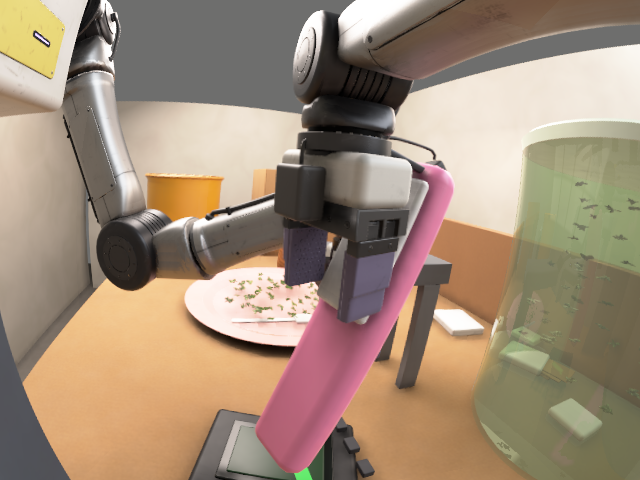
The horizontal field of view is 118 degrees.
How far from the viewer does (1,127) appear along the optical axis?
36.69 inches

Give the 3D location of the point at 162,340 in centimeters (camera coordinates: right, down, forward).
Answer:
(-36.9, 23.6, 63.8)

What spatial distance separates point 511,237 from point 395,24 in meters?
0.935

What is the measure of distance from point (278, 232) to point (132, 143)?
8.482 feet

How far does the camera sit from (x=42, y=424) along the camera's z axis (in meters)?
0.290

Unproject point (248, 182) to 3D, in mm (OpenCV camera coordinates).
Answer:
(-629, -506, 2653)

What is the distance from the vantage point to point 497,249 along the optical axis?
2.972 ft

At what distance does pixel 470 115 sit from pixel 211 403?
1.903 m

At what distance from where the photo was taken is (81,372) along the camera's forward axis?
44.7 cm

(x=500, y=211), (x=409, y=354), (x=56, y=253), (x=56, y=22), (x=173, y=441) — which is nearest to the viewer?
(x=56, y=22)

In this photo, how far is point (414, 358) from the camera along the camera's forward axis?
1.838 ft

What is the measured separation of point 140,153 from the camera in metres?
2.285

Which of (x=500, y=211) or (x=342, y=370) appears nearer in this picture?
(x=342, y=370)

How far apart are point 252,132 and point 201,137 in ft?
1.475

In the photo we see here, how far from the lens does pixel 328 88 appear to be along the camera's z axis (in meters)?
0.184

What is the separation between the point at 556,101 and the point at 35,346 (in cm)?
323.8

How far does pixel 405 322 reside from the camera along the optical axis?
0.899 metres

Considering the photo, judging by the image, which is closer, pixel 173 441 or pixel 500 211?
pixel 173 441

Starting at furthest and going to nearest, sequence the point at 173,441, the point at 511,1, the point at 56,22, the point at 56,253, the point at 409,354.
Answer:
the point at 56,253 > the point at 409,354 > the point at 173,441 > the point at 56,22 > the point at 511,1

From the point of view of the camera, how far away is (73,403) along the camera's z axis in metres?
0.364

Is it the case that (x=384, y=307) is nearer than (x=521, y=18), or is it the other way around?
(x=521, y=18)

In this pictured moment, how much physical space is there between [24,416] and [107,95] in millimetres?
404

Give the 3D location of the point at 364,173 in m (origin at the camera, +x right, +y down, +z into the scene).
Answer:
(0.026, -0.039, 0.178)
